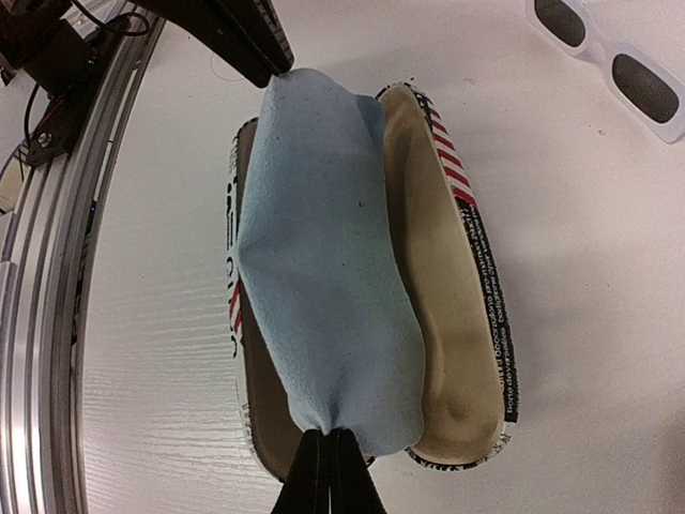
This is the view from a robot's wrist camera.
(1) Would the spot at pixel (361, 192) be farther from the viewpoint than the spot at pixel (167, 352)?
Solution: no
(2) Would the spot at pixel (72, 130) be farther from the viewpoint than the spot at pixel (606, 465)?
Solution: yes
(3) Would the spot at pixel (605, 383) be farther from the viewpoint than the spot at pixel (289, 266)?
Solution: yes
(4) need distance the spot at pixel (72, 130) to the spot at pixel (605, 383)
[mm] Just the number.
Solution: 400
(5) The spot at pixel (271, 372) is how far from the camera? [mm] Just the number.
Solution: 110
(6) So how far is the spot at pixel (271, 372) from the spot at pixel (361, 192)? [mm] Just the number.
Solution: 65
